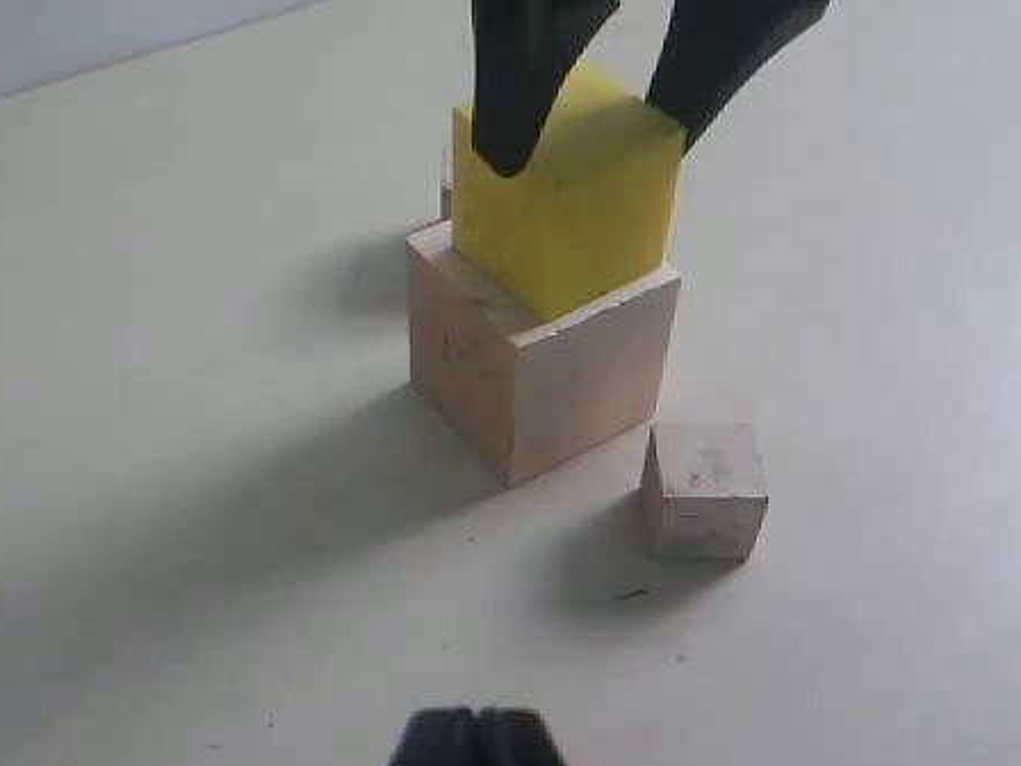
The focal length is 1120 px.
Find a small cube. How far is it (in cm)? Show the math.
Pixel: (703, 493)
Opposite edges: (704, 425), (704, 559)
Size in pixels = 559 − 425 = 134 px
Actual size ≈ 5.3 cm
Distance from the camera = focal length × actual size ÷ size in pixels = 1120 × 5.3 ÷ 134 = 44.3 cm
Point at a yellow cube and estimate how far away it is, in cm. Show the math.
Pixel: (573, 226)
Opposite edges: (456, 232), (682, 148)
Size in pixels = √((682 − 456)² + (232 − 148)²) = 241 px
Actual size ≈ 9.0 cm
Distance from the camera = focal length × actual size ÷ size in pixels = 1120 × 9.0 ÷ 241 = 41.8 cm
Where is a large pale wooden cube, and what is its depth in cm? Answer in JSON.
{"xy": [536, 390], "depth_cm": 43.4}
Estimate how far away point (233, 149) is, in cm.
63.2
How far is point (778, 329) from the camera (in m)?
0.540
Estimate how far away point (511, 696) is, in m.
0.406
